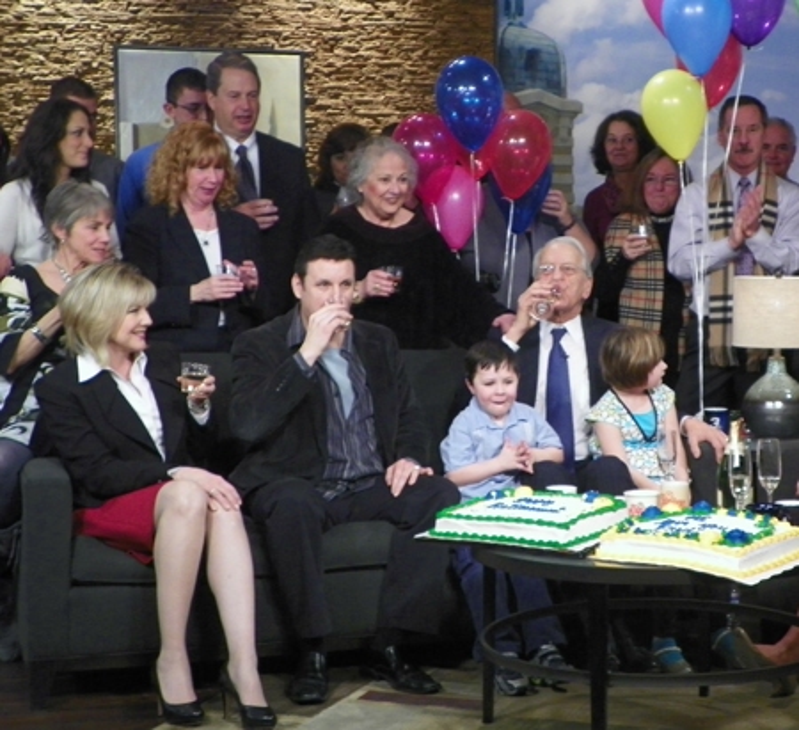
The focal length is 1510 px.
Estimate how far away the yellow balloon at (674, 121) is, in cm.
545.7
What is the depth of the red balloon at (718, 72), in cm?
567.6
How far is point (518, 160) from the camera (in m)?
5.668
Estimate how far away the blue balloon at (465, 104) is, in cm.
571.1
